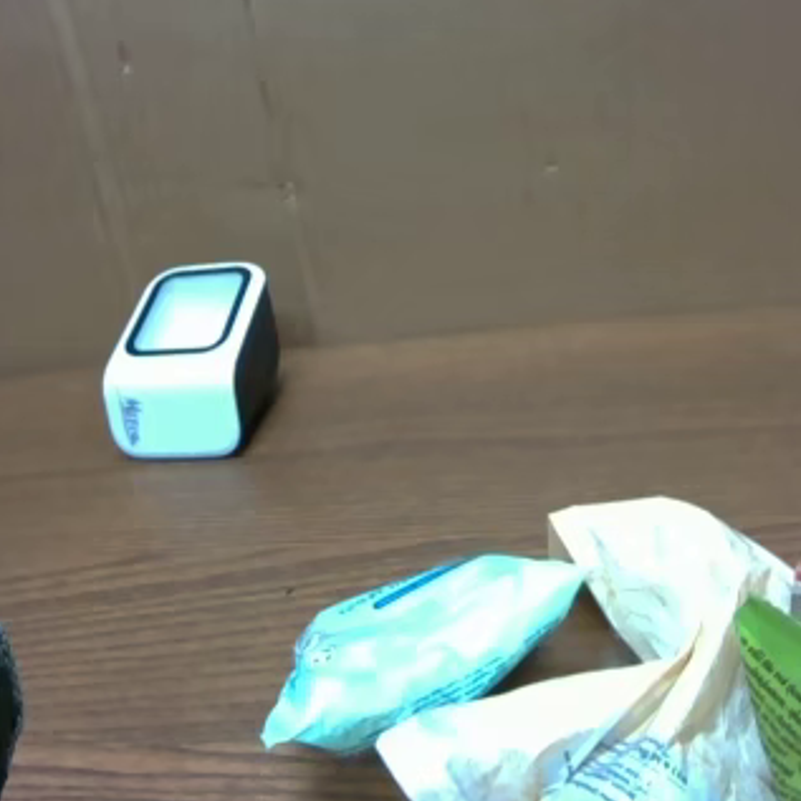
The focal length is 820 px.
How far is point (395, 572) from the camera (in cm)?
39.6
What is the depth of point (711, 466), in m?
0.44
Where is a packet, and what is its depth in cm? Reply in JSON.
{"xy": [408, 650], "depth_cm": 28.5}
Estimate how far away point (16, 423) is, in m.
0.61
